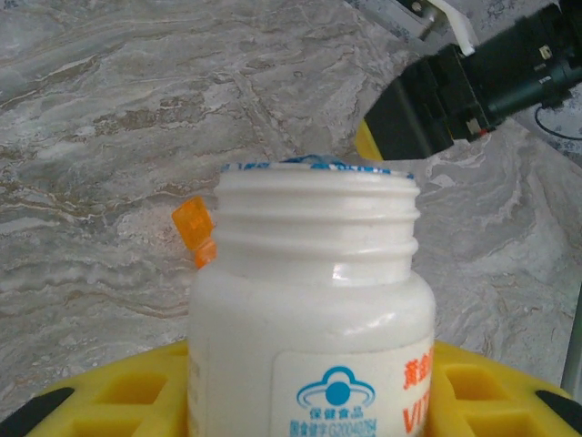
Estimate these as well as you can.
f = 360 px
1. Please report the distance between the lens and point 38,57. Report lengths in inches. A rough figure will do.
15 in
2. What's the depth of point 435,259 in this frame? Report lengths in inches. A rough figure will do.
15 in
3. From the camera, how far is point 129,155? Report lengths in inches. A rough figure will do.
14 in
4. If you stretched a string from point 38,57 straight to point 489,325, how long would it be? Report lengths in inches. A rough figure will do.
21 in
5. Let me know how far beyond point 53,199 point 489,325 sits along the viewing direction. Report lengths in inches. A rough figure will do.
2 in
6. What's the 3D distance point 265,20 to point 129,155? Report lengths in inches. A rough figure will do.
12 in
